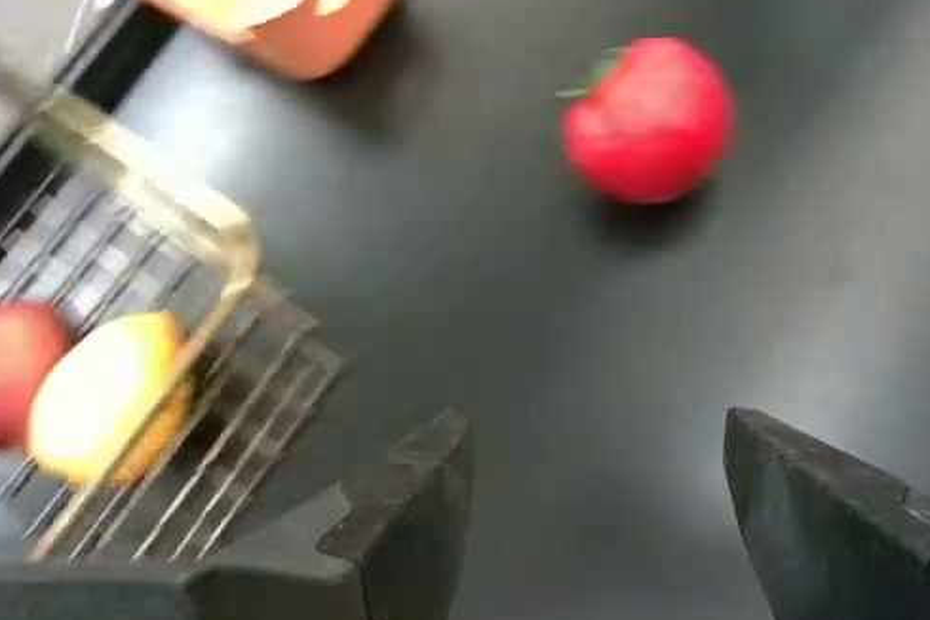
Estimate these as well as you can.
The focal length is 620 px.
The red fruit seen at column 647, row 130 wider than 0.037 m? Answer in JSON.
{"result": true}
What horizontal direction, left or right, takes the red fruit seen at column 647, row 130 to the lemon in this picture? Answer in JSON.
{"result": "left"}
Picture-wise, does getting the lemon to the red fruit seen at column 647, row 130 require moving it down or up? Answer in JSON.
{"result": "up"}
